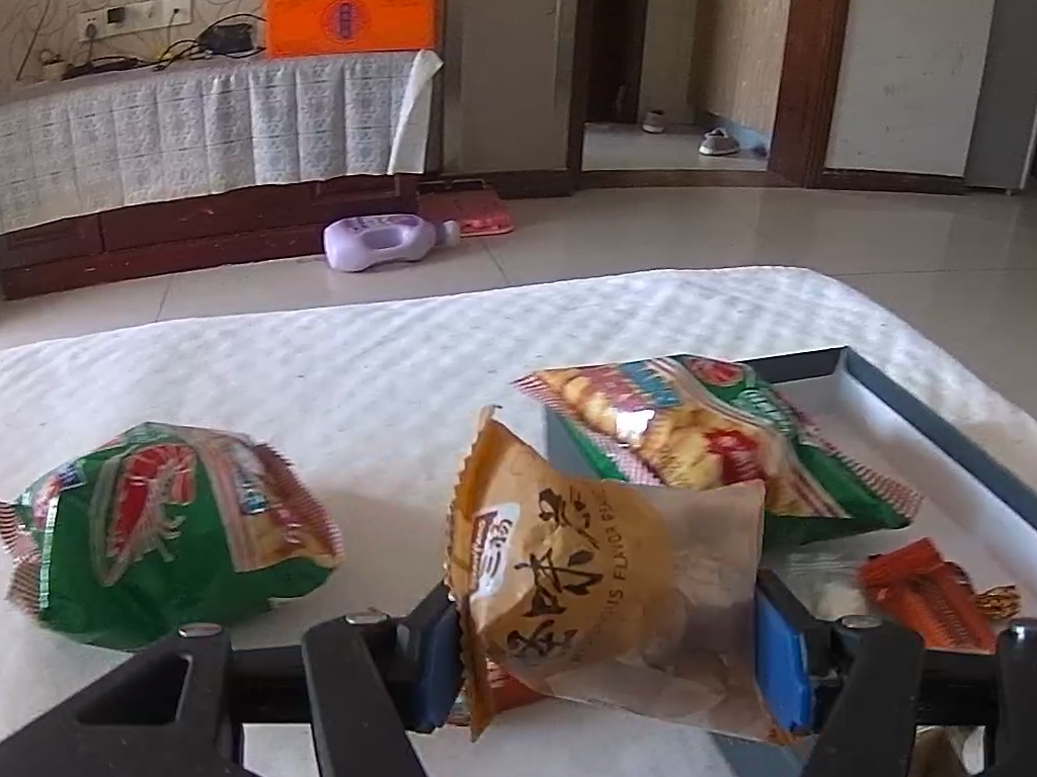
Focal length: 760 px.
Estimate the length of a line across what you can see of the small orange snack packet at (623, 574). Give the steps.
Real span ≈ 5.4 cm
Edge pixels: (448, 572), (755, 576)
Apparent span = √((755 − 448)² + (576 − 572)²) = 307 px
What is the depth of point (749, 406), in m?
0.29
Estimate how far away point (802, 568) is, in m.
0.29
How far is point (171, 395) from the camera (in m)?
0.38
